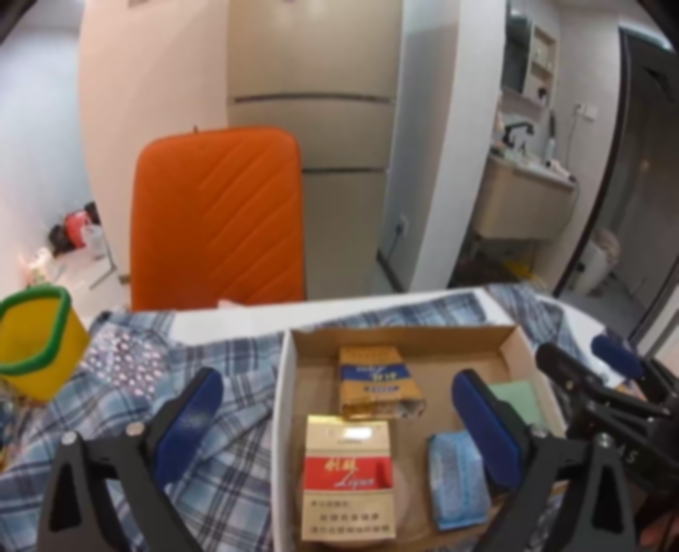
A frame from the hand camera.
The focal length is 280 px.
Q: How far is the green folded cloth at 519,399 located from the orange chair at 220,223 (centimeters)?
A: Straight line: 49.3 cm.
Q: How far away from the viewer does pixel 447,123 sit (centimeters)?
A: Maybe 88.8 cm.
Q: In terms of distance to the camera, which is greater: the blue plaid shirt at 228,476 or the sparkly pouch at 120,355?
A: The sparkly pouch.
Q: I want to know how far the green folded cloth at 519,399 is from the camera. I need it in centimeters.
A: The camera is 19.6 cm from the green folded cloth at 519,399.
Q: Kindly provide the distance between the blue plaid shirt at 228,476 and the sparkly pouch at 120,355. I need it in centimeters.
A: The distance is about 15.9 cm.
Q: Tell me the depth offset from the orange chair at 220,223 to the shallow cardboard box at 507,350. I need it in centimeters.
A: Looks like -18.8 cm.
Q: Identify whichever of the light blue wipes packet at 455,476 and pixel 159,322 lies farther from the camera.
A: Pixel 159,322 is more distant.
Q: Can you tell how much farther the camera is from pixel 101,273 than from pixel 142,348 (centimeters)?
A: 122.8 cm farther.
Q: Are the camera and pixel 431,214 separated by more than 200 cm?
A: no
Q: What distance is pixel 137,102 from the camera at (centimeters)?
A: Around 85.8 cm.
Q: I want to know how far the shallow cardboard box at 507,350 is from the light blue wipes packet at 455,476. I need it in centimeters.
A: Just about 16.1 cm.
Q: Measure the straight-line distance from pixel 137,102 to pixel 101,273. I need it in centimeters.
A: About 125.6 cm.
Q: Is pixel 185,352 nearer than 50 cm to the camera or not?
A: yes
